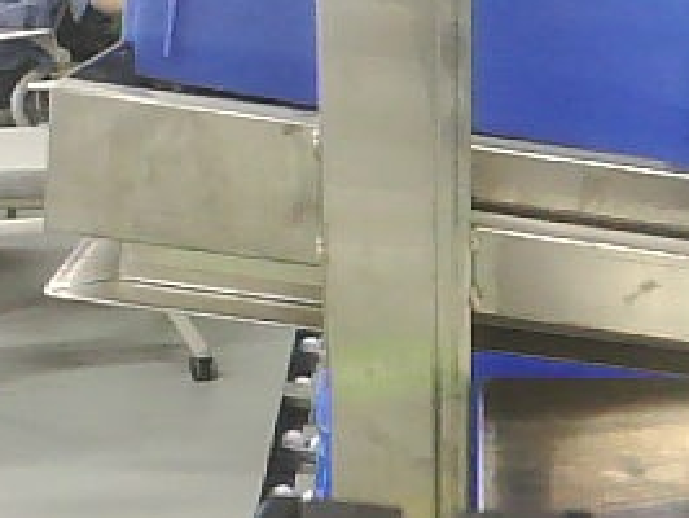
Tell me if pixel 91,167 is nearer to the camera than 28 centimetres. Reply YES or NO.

NO

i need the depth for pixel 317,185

57.0 centimetres

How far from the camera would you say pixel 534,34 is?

68.9 centimetres

